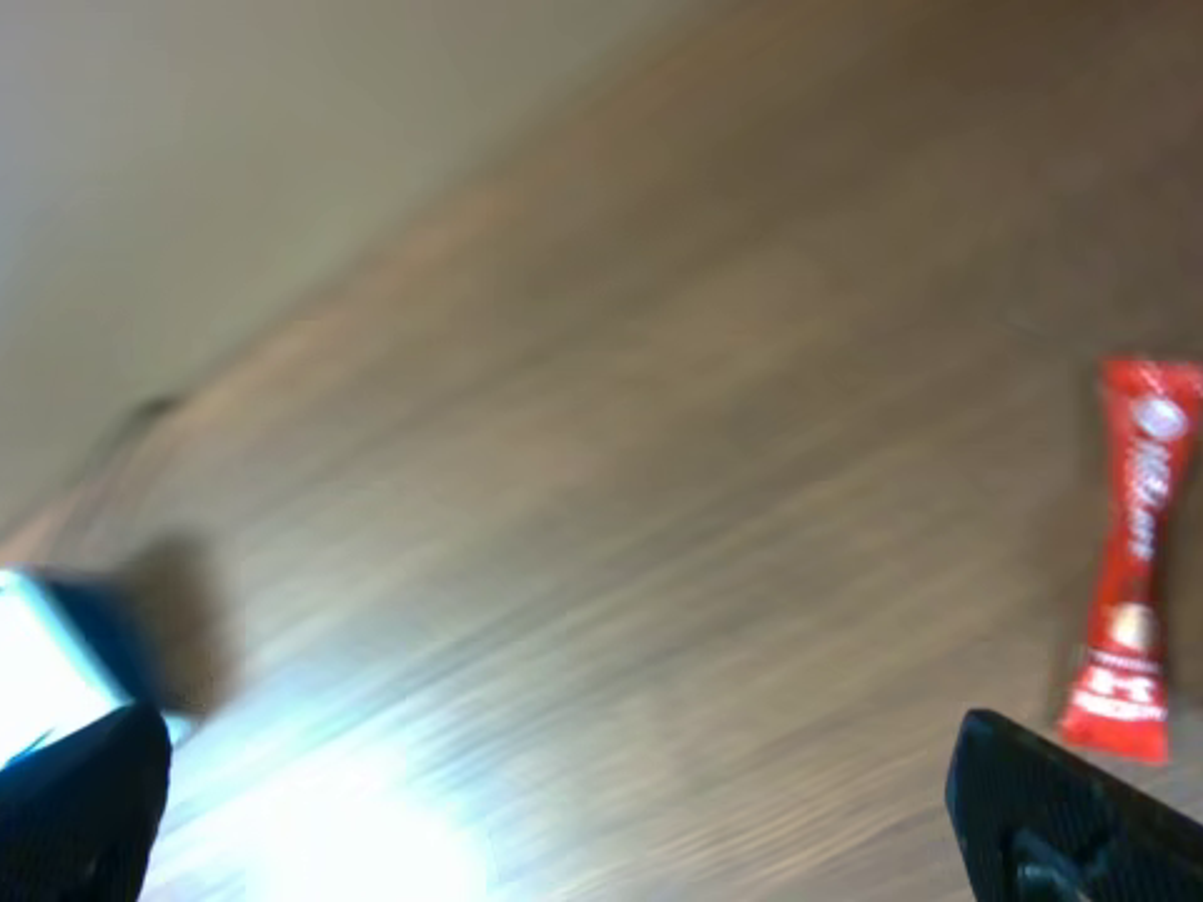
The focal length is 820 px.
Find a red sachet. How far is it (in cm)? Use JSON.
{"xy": [1154, 392], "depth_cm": 34.0}
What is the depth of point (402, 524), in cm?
45.4
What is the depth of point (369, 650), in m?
0.45
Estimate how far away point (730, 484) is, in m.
0.40
